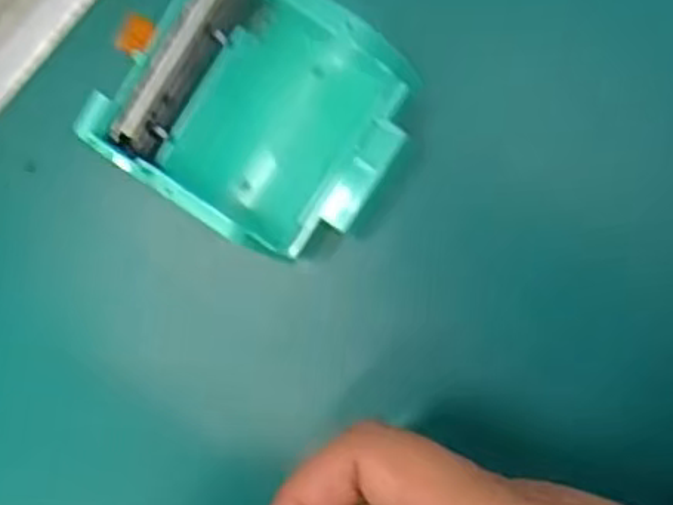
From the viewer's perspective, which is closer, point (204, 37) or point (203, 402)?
point (204, 37)

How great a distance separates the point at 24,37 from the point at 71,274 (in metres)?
0.087

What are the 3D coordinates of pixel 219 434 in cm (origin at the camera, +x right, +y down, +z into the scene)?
(-4.9, 7.6, 36.8)

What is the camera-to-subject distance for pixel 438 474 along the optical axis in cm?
20.6

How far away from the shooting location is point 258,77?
28.2 centimetres

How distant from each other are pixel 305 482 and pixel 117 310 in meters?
0.153

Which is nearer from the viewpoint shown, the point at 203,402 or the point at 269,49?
the point at 269,49

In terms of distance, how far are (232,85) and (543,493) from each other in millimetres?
154

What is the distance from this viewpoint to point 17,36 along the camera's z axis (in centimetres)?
30.6

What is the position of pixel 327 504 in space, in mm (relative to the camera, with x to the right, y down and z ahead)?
(-2, 64, 220)

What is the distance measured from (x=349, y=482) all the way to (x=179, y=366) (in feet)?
0.515

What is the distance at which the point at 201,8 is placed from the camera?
0.873 feet

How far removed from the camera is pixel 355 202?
265mm

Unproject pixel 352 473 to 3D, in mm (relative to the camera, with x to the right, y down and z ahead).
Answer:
(4, 55, 217)

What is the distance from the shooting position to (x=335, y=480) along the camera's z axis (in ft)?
0.719

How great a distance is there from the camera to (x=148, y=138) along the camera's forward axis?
0.271 meters

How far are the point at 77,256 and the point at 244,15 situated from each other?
0.121m

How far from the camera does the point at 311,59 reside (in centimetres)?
28.8

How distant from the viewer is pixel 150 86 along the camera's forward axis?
26.7cm
